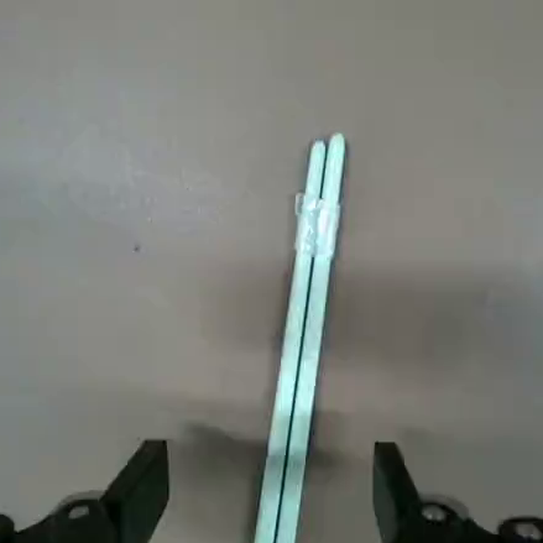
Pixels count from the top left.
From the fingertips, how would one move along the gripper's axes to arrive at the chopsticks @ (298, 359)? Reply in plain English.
0.8 centimeters to the right, 2.8 centimeters up and 2.1 centimeters forward to reach the chopsticks @ (298, 359).

